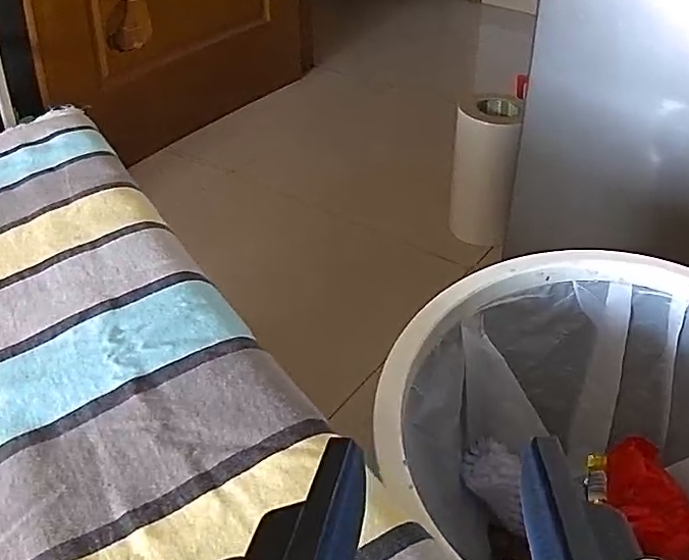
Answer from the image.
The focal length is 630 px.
**How far back from the lens is point (90,487)?**
about 191 millimeters

**Depth reading at the crumpled red plastic bag @ (660,502)?**
about 299 millimeters

**Which lies at the greater depth: point (575,405) or the white trash bin @ (398,395)?**
point (575,405)

**Measure how far the white trash bin @ (398,395) and point (259,228) are from each other.**
about 926 millimeters

**Is point (259,228) nearer the camera than the white roll @ (487,170), or is it the reverse?**
the white roll @ (487,170)

**I need to know: is point (506,182) over 2000 millimeters from the camera?**
no

**From the camera, how far is point (310,435)?**
about 206 millimeters

**Checking: how far is point (372,107) from my camera right now?**
about 1561 millimeters

